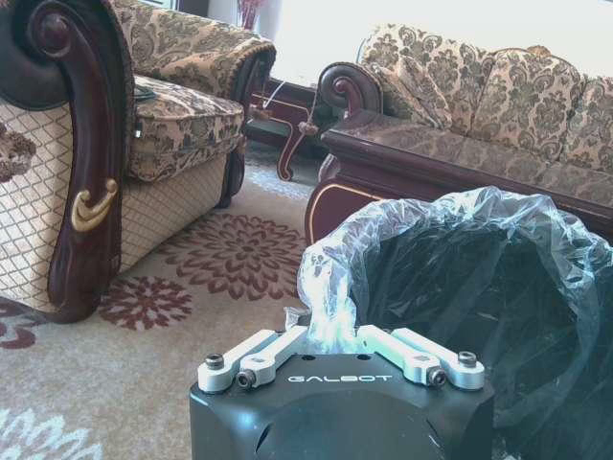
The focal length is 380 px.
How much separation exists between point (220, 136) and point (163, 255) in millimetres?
383

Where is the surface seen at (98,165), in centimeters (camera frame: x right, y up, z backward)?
(-38.2, 12.8, -68.3)

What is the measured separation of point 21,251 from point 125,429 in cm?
36.3

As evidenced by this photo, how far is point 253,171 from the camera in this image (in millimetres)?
2062

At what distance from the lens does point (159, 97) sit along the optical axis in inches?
34.61

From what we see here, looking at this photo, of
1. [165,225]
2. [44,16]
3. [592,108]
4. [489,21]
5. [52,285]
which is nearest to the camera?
[44,16]

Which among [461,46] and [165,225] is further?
[461,46]

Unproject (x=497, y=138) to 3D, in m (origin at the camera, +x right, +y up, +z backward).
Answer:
(1.094, 0.560, -2.158)

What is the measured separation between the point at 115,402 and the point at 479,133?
86.95 inches

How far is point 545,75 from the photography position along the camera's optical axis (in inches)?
81.63

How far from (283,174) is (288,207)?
16.48 inches

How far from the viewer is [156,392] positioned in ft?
2.244

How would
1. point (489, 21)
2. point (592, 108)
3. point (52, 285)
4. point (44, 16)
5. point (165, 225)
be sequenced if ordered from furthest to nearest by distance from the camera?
point (489, 21), point (592, 108), point (165, 225), point (52, 285), point (44, 16)

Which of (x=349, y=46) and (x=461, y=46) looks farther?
(x=349, y=46)

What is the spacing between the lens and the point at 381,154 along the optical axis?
0.670m

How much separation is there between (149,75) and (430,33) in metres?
1.648

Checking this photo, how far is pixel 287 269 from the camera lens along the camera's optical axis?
119.9 cm

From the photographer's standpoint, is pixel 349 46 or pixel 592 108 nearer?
pixel 592 108

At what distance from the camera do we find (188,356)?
780mm

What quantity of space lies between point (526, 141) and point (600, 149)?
38.2 cm

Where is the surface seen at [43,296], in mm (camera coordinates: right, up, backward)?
(-491, -113, -696)

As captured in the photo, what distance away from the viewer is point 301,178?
2.148 metres

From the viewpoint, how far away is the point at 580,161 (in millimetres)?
2095
